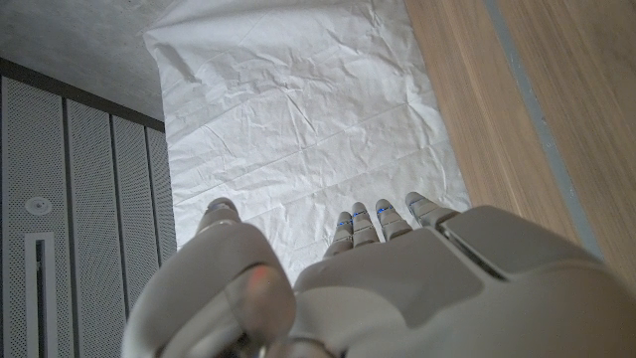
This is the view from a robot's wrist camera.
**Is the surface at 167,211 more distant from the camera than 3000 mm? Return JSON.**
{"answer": false}

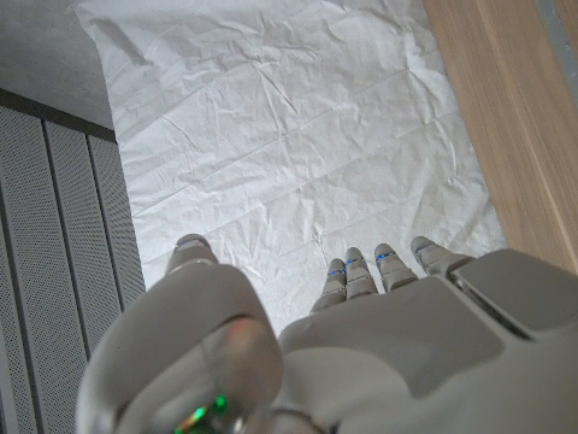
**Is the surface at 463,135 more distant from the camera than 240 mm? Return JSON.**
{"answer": true}

